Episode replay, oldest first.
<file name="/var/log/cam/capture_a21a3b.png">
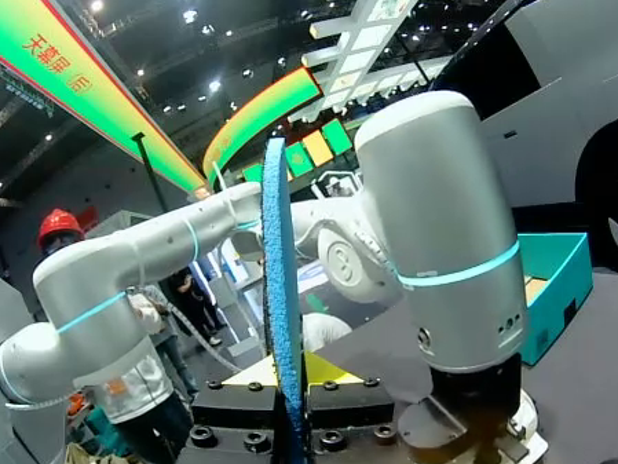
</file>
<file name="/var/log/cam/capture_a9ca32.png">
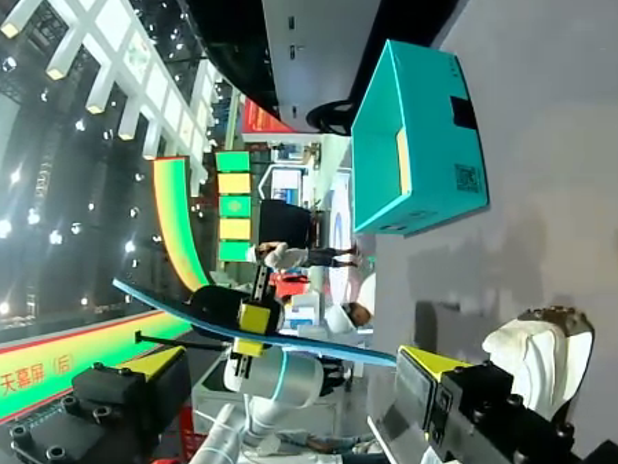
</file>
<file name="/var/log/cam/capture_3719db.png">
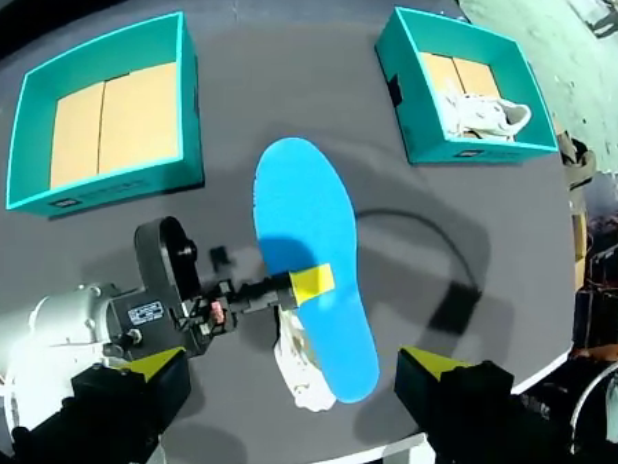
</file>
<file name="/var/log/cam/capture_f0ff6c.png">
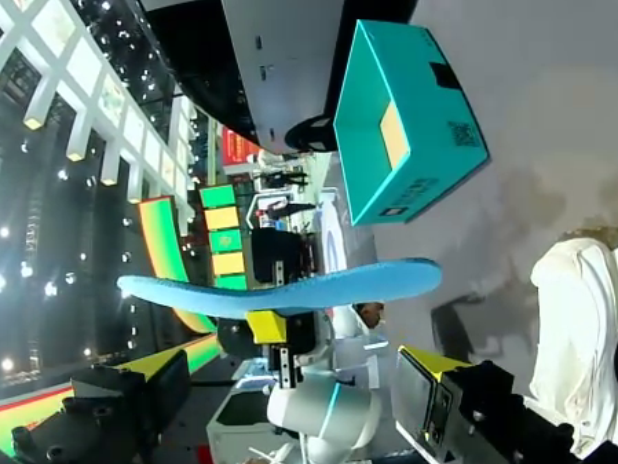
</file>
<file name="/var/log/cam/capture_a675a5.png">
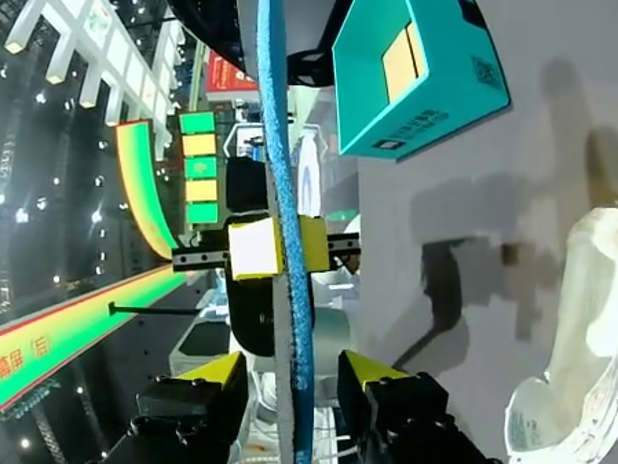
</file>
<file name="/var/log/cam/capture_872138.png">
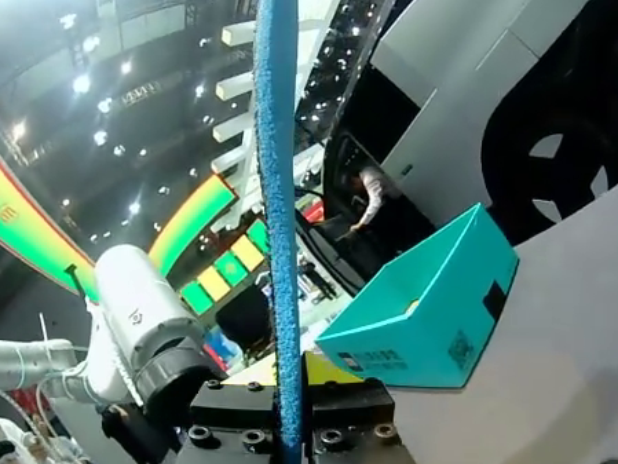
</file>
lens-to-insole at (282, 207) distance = 0.07 meters
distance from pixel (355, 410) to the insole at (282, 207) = 0.06 meters
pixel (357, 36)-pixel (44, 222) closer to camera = pixel (44, 222)
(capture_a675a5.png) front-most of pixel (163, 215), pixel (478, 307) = pixel (478, 307)
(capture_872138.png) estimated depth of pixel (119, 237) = 6.37 meters
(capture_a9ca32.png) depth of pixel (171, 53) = 6.22 meters
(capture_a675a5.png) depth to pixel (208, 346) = 5.23 meters
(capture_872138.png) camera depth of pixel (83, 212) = 5.12 meters
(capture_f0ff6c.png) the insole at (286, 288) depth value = 0.19 meters
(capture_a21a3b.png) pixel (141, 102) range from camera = 5.48 meters
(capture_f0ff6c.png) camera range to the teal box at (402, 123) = 0.36 meters
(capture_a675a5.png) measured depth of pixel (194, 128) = 6.65 meters
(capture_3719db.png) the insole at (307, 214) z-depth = 0.25 meters
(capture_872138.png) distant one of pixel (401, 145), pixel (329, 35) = pixel (329, 35)
